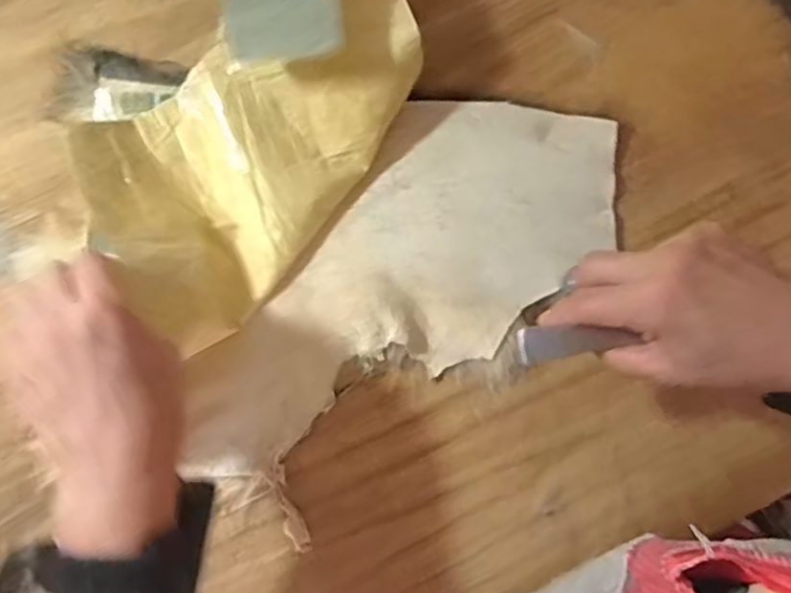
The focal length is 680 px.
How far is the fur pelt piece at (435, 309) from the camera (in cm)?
48.4
